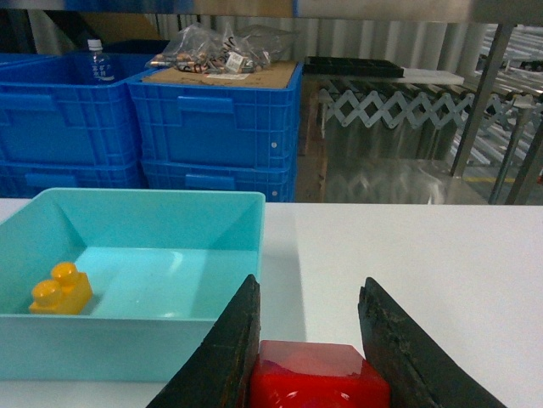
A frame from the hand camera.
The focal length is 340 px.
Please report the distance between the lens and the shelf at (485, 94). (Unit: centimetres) 124.1 cm
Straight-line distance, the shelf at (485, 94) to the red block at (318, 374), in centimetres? 147.1 cm
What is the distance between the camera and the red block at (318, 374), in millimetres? 75 mm
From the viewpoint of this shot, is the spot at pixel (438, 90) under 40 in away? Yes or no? no
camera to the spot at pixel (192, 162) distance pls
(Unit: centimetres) 69.7 cm
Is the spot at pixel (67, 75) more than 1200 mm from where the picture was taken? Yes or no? no
